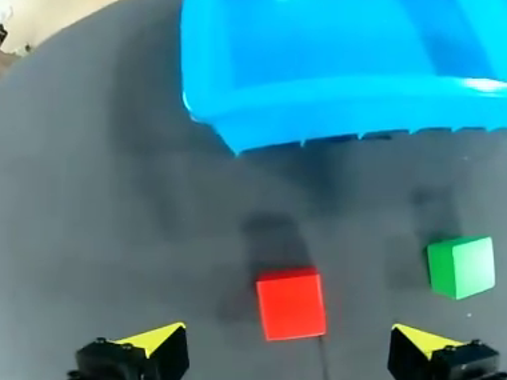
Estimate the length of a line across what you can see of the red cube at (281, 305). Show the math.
Real span ≈ 2.9 cm
Opposite edges: (260, 308), (322, 300)
Span in pixels = sqrt((322 - 260)^2 + (308 - 300)^2) = 63 px
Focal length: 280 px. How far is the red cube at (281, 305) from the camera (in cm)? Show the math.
Depth = focal length * real span / span in pixels = 280 * 2.9 / 63 = 12.9 cm
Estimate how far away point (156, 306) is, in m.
0.15
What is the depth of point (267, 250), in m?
0.15
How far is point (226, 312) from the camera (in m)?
0.15
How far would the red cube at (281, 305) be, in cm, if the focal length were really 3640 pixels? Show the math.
Depth = focal length * real span / span in pixels = 3640 * 2.9 / 63 = 167.6 cm
